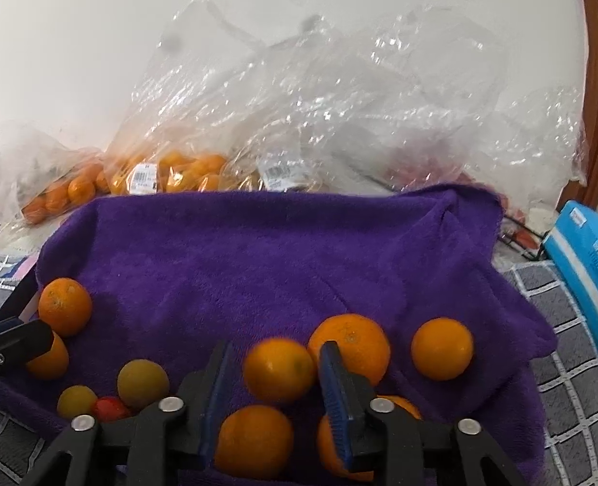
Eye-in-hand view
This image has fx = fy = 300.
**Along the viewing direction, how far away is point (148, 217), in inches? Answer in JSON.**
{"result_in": 9.3}

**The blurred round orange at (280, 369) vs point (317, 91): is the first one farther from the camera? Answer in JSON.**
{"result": false}

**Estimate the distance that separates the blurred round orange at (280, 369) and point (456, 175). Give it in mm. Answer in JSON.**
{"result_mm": 238}

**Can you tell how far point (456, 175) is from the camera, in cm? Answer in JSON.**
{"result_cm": 24.6}

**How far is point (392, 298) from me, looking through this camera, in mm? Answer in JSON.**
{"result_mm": 181}

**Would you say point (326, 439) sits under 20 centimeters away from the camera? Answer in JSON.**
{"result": true}

